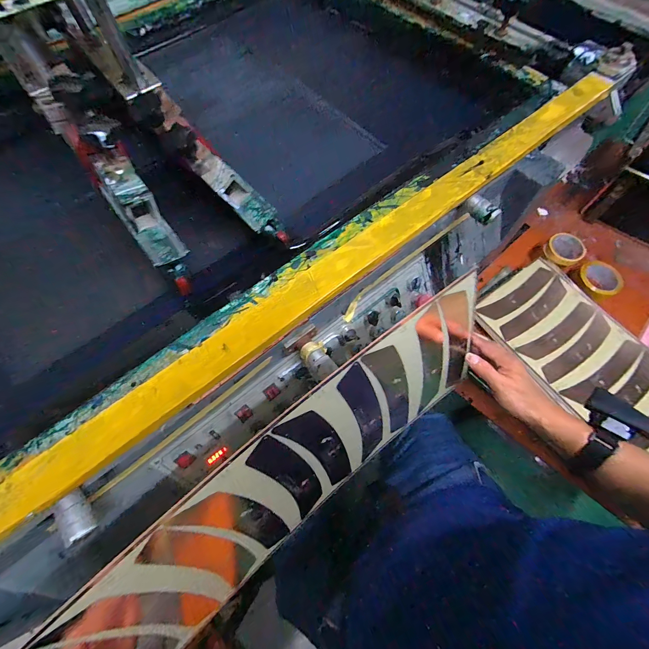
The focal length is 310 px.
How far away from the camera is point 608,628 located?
386mm

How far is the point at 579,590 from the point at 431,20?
0.968 metres

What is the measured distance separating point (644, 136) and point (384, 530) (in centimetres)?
120.2

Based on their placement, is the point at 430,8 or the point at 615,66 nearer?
the point at 615,66

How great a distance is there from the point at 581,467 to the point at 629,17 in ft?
4.529

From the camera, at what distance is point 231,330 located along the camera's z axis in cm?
33.4

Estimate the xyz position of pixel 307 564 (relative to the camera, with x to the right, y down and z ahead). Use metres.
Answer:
(-0.030, 0.429, 0.560)

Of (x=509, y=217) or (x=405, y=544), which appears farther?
(x=509, y=217)

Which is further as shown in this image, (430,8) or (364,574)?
(430,8)

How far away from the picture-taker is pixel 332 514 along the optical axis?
592mm

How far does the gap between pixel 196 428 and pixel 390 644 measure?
0.449m

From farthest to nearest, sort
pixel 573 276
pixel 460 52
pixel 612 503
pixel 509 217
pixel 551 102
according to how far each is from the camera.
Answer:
1. pixel 573 276
2. pixel 509 217
3. pixel 460 52
4. pixel 551 102
5. pixel 612 503

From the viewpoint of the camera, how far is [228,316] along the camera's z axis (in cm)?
38.0

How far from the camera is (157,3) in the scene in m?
0.680

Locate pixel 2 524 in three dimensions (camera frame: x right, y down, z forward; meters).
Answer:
(-0.291, 0.181, 0.283)

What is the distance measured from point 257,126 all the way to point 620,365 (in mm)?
990

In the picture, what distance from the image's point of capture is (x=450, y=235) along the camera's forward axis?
2.166 ft

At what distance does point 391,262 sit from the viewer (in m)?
0.585

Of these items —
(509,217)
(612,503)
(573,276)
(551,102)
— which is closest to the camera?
(612,503)

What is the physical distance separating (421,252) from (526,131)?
0.244m

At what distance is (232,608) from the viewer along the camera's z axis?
738 mm

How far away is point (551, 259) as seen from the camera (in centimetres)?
82.9

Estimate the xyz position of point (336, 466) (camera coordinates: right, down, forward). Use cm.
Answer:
(2.1, 24.4, 54.0)
